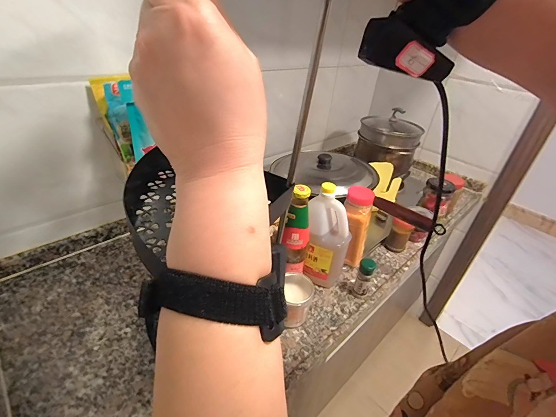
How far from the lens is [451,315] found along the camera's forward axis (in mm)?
1767

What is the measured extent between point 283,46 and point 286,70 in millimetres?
73

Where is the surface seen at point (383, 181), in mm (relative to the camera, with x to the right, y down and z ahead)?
(378, -96, 1051)

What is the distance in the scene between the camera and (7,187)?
0.610 metres

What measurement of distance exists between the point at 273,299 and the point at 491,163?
140.4 cm

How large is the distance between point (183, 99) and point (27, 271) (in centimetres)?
79.3

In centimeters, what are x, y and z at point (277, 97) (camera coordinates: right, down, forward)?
(-0.2, -38.9, 102.2)

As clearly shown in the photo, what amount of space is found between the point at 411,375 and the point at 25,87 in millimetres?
1793

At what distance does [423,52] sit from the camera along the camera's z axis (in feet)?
0.709

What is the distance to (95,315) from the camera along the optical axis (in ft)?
1.999

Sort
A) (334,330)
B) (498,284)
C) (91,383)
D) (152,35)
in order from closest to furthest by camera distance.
(152,35)
(91,383)
(334,330)
(498,284)

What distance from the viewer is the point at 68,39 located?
56.5 cm

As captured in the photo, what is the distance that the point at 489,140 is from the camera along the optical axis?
1.169 metres

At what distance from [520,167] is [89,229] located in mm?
1544

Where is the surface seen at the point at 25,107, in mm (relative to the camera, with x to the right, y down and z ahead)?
(-496, -199, 572)

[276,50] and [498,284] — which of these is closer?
[276,50]

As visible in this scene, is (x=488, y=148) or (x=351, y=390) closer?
(x=488, y=148)

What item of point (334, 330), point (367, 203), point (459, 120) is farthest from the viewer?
point (459, 120)

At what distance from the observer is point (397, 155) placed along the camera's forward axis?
106.8cm

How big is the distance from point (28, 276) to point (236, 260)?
2.562 ft

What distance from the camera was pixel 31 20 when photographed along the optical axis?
52.6 centimetres

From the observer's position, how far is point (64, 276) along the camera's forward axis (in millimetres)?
688

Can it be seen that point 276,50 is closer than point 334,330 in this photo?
No
